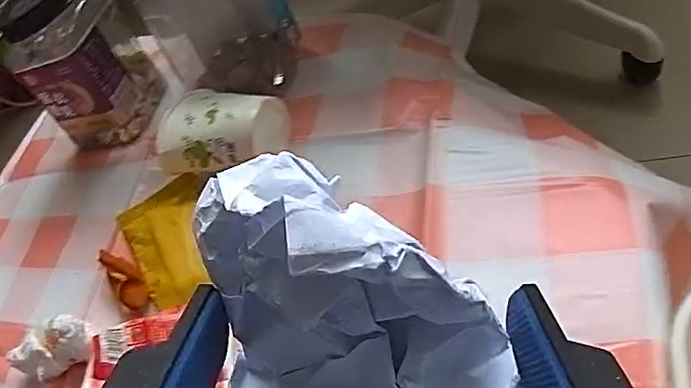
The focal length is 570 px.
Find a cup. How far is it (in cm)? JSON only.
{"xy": [223, 126], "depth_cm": 39.2}
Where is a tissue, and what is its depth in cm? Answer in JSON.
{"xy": [51, 346], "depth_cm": 33.3}
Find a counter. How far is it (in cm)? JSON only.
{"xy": [464, 163], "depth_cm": 36.8}
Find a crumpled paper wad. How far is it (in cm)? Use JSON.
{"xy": [362, 368], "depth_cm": 11.3}
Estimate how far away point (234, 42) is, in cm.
44.0
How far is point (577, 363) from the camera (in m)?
0.09
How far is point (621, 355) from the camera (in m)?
0.26
